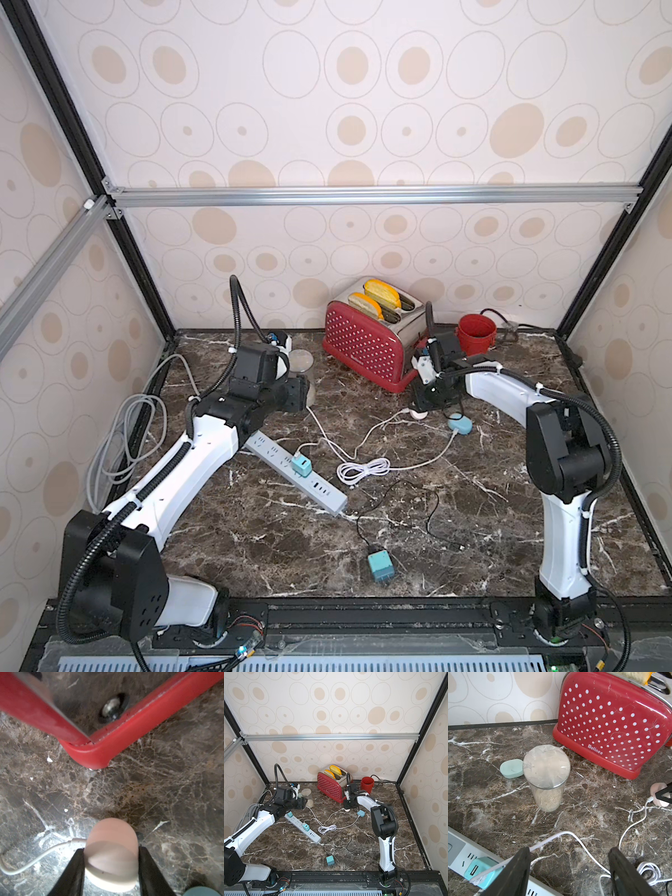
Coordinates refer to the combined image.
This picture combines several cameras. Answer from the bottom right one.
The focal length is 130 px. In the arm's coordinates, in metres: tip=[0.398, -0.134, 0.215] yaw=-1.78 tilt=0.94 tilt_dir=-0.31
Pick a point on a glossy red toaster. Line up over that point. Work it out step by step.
Glossy red toaster: at (613, 730)
Going straight down, the gripper lands at: (556, 852)
Gap right in the picture ≈ 0.108 m
Gap up in the picture ≈ 0.218 m
Picture right, in the arm's axes = (cos(yaw), sin(yaw)) = (cos(-1.78), sin(-1.78)) = (-0.208, -0.978)
Picture up, in the arm's axes = (-sin(yaw), cos(yaw)) = (0.978, -0.208)
Move = gap right × picture right + gap up × picture up = 0.108 × (-0.208, -0.978) + 0.218 × (0.978, -0.208) = (0.191, -0.151) m
Goal = tip + move = (0.398, -0.134) + (0.191, -0.151) = (0.589, -0.285) m
Distance to move = √(0.191² + (-0.151)²) = 0.243 m
Lined up before moving (within 0.02 m)? 0.243 ≥ 0.02, so no
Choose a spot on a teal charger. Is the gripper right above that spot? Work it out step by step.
Teal charger: at (477, 871)
Going straight down, the gripper lands at: (556, 852)
Gap right in the picture ≈ -0.118 m
Gap up in the picture ≈ -0.024 m
Picture right, in the arm's axes = (cos(yaw), sin(yaw)) = (cos(-1.78), sin(-1.78)) = (-0.208, -0.978)
Picture up, in the arm's axes = (-sin(yaw), cos(yaw)) = (0.978, -0.208)
Move = gap right × picture right + gap up × picture up = -0.118 × (-0.208, -0.978) + (-0.024) × (0.978, -0.208) = (0.001, 0.120) m
Goal = tip + move = (0.398, -0.134) + (0.001, 0.120) = (0.399, -0.014) m
Distance to move = √(0.001² + 0.120²) = 0.120 m
Lined up (within 0.02 m)? 0.120 ≥ 0.02, so no
